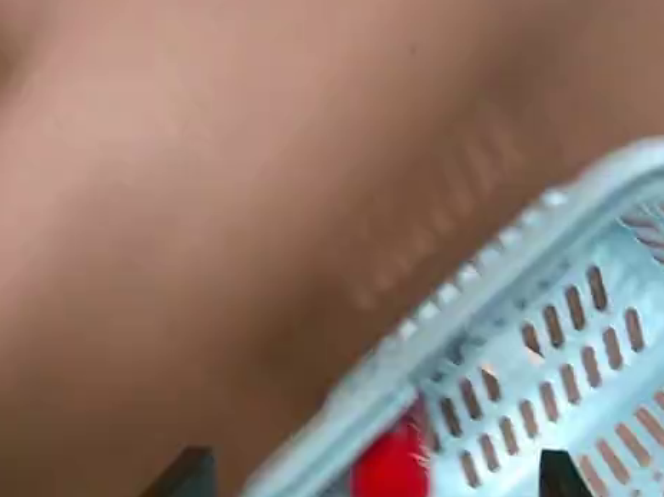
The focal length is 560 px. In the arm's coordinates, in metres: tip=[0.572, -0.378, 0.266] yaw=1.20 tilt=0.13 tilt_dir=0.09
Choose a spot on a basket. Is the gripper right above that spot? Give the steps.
Basket: at (660, 325)
Spot straight below the gripper: (384, 262)
Error right in the picture ≈ 0.210 m
Error up in the picture ≈ -0.049 m
Picture right, in the arm's axes = (cos(yaw), sin(yaw)) = (cos(1.20), sin(1.20)) = (0.362, 0.932)
Picture up, in the arm's axes = (-sin(yaw), cos(yaw)) = (-0.932, 0.362)
Move = error right × picture right + error up × picture up = 0.210 × (0.362, 0.932) + (-0.049) × (-0.932, 0.362) = (0.122, 0.178) m
Target = tip + move = (0.572, -0.378) + (0.122, 0.178) = (0.694, -0.200) m
Distance to move = √(0.122² + 0.178²) = 0.216 m
Lined up (within 0.02 m)? 0.216 ≥ 0.02, so no
